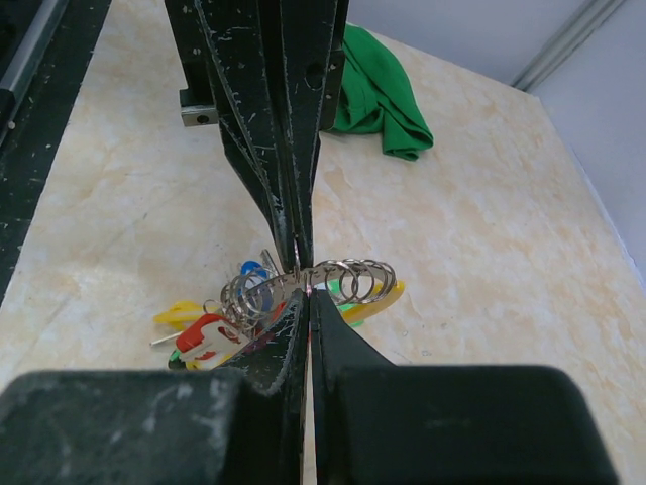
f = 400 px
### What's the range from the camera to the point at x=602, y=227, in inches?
23.2 in

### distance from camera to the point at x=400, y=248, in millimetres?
398 mm

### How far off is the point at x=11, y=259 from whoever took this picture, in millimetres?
267 mm

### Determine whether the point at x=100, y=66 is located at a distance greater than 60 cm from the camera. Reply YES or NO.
NO

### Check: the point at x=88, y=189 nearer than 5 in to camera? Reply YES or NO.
NO

